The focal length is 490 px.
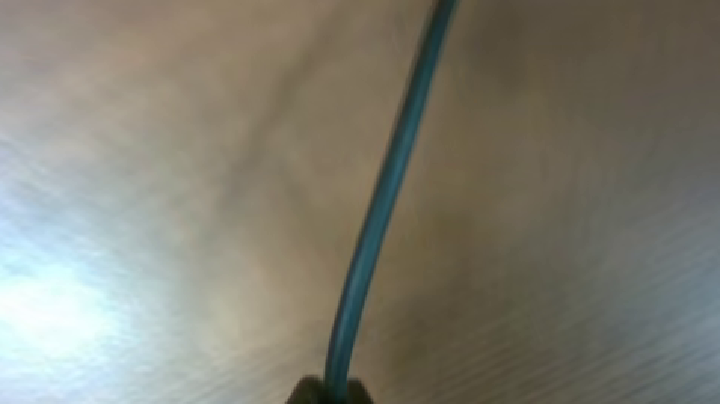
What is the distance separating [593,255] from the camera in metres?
0.125

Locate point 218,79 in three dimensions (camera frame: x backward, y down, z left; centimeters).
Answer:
(-11.2, -2.8, 3.3)

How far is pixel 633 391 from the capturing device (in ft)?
0.420

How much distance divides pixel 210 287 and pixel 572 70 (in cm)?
10.1

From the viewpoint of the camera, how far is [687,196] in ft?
0.416

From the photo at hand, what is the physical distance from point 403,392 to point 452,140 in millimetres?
63

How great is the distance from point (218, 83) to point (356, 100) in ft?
0.105

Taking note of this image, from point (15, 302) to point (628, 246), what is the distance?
15.0 centimetres

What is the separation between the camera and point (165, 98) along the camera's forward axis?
111 millimetres

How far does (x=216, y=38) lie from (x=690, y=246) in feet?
0.419

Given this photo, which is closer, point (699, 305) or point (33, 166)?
point (33, 166)

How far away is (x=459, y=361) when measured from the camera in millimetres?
122

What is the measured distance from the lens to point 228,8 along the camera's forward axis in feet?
0.368

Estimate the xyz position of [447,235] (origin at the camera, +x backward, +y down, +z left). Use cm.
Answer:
(-12.0, 0.8, -2.1)

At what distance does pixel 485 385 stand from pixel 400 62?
0.271ft

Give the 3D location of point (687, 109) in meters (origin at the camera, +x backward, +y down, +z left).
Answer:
(-0.126, -0.023, -0.081)

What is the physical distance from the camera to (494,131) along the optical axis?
120mm

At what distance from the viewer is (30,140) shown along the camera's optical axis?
10.8 centimetres

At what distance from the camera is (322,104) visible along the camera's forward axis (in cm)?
11.5
